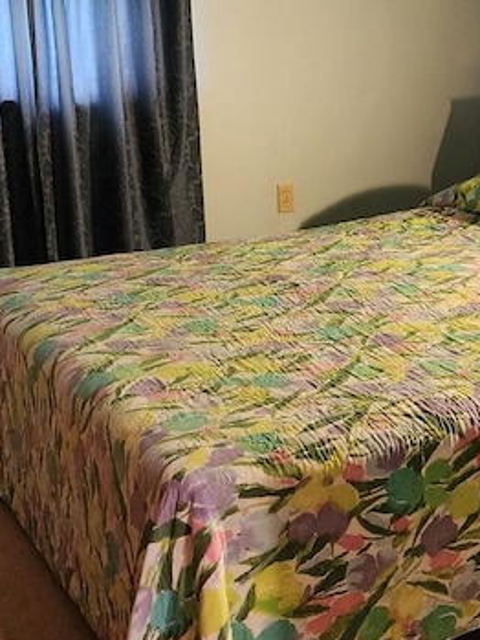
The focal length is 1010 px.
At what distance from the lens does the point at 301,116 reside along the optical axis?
392cm

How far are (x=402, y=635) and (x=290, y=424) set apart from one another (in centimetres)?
44

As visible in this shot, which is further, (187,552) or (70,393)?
(70,393)

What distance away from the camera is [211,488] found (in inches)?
66.3

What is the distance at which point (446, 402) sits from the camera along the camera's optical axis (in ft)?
6.27

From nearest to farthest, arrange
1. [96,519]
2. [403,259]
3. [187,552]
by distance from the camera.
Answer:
[187,552] → [96,519] → [403,259]

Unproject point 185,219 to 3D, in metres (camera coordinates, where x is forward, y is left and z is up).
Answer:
(3.67, 0.20, 0.37)

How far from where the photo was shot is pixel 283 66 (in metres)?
3.82

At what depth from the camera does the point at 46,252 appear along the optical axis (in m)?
3.42

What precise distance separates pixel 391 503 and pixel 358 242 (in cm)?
134

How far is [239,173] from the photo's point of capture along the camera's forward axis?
152 inches

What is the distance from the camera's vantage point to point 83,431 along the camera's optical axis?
2.00 m

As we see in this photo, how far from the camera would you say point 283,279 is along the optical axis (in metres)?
2.68

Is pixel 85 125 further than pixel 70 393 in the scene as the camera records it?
Yes

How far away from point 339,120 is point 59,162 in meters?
1.21

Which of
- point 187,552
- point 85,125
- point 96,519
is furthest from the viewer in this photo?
point 85,125

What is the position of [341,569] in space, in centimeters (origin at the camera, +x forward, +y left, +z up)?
(180, -18, -43)

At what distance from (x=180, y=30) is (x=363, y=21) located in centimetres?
87

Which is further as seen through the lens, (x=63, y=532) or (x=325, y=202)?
(x=325, y=202)

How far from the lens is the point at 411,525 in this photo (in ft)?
6.03

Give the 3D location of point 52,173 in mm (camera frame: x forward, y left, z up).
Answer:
(3358, 626, 493)

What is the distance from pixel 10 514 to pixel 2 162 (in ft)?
3.87

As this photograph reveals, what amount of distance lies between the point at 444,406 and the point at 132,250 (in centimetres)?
186
